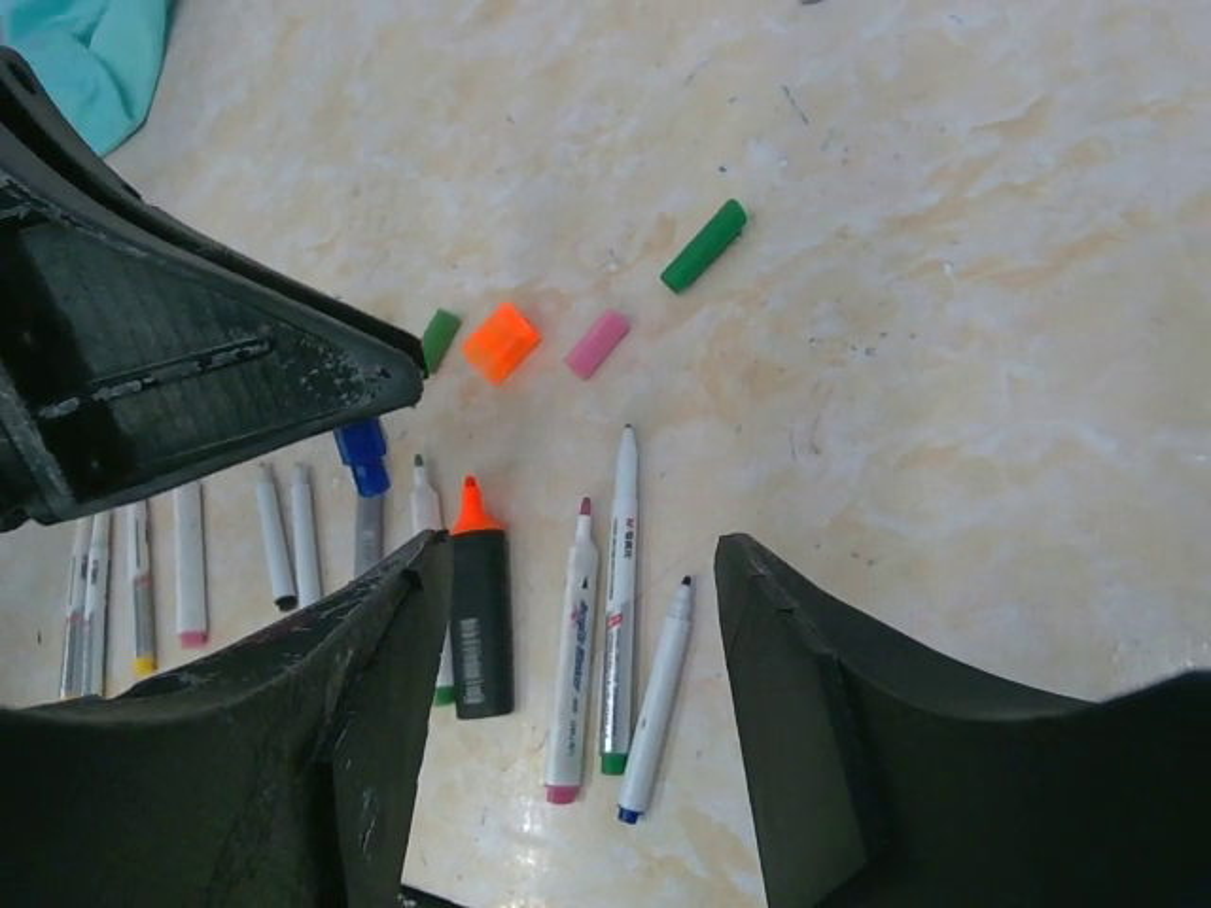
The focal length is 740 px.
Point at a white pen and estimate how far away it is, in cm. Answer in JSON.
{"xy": [670, 653], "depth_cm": 26.2}
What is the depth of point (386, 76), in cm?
44.7
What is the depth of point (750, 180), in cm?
31.0
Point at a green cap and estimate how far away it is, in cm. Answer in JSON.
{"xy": [612, 761], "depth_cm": 25.9}
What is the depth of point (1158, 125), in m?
0.244
